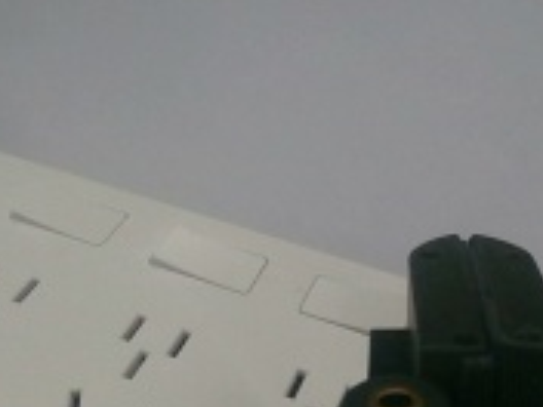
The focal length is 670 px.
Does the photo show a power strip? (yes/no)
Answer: yes
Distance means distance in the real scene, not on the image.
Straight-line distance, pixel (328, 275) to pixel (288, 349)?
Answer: 2.6 centimeters
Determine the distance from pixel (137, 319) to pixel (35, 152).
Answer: 10.9 centimeters
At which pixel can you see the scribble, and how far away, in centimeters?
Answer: I don't see the scribble anywhere in the frame.
